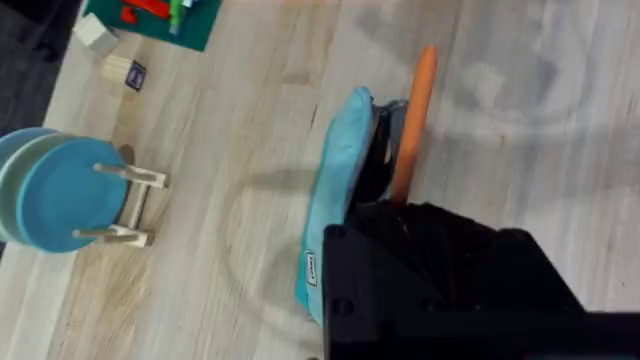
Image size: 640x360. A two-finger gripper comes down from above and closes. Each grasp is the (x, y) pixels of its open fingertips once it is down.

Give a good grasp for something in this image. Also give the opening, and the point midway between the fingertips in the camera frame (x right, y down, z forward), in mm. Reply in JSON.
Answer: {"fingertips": [[121, 99], [134, 56]], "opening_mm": 54, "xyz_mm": [-222, -124, 427]}

